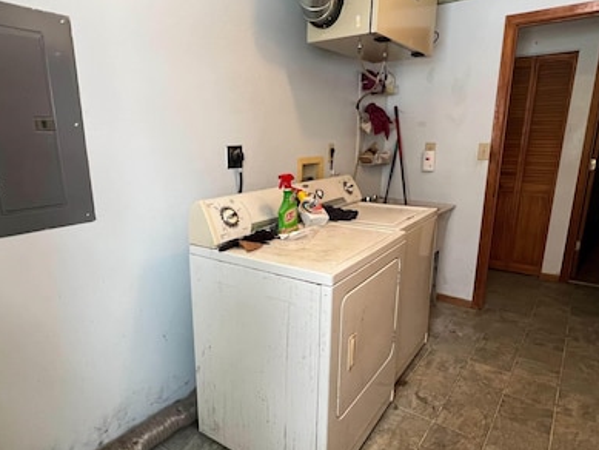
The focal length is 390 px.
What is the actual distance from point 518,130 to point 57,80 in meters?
3.80

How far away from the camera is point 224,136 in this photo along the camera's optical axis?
1865mm

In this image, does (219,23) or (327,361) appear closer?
(327,361)

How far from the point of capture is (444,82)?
294 cm

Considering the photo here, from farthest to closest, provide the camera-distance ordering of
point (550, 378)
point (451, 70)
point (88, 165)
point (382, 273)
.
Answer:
point (451, 70) > point (550, 378) > point (382, 273) > point (88, 165)

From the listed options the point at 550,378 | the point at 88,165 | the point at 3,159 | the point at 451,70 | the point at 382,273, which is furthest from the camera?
the point at 451,70

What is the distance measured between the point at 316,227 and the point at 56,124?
1113mm

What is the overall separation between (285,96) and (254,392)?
157 cm

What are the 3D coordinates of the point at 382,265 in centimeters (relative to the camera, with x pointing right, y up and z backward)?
(33, -17, -161)

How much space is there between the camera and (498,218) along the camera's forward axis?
401 centimetres

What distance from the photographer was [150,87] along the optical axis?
4.95 ft

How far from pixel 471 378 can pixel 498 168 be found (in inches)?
58.0

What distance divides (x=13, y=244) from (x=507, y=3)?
307 cm

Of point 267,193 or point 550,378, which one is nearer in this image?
point 267,193

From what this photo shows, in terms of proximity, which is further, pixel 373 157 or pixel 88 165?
pixel 373 157

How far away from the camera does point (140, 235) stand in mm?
1562

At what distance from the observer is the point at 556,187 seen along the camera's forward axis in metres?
3.67

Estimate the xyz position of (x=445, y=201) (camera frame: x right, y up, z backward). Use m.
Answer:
(1.12, 0.18, -3.09)

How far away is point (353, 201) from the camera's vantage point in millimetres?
2564

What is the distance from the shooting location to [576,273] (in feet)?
12.8

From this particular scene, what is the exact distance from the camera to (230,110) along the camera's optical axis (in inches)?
74.0

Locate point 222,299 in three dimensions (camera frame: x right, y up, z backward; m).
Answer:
(-0.31, -0.29, -1.49)

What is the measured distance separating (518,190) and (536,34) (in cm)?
135
